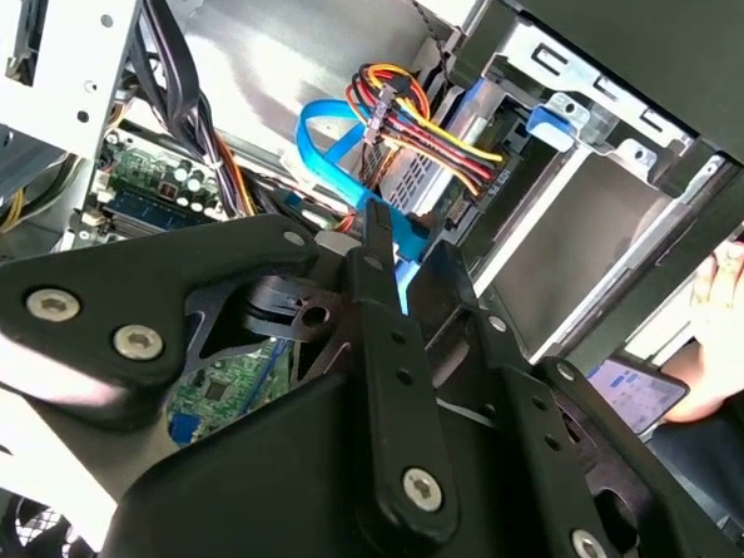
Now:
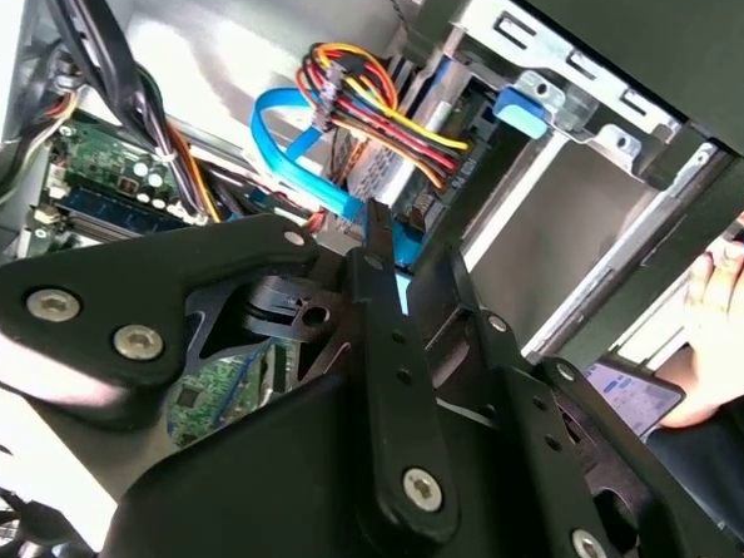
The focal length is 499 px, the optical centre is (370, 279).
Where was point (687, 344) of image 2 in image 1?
[693, 338]
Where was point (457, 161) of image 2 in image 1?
[493, 171]
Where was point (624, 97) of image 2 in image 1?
[643, 116]
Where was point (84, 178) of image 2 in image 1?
[127, 183]
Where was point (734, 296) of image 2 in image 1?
[736, 293]
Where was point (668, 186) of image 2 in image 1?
[680, 193]
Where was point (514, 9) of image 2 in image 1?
[549, 41]
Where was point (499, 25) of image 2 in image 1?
[536, 55]
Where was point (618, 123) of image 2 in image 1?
[636, 138]
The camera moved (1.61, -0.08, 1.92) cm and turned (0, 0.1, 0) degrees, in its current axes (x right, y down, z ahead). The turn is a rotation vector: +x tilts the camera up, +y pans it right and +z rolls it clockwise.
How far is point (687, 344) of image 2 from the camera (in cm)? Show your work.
Same point in image 1: (693, 338)
Lens distortion: small
Without the rotation = (693, 338) rotated by (0, -0.1, 0) degrees = (692, 338)
Disparity in y = 338 − 344 = -6 px, too small to triangulate
Depth by eye ≈ 45.7 cm
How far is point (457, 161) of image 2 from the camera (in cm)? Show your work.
Same point in image 1: (493, 171)
Lens distortion: small
Without the rotation = (493, 171) rotated by (0, -0.1, 0) degrees = (492, 171)
Disparity in x = 492 − 457 = 35 px
Pixels from centre = 492 − 370 = 122 px
Depth = (focal length × move right − pixels from centre × move ahead) ÷ disparity = (499 × 1.61 − 122 × 1.92) ÷ 35 = (803.39 − 234.24) ÷ 35 = 569.15 ÷ 35 = 16.3 cm
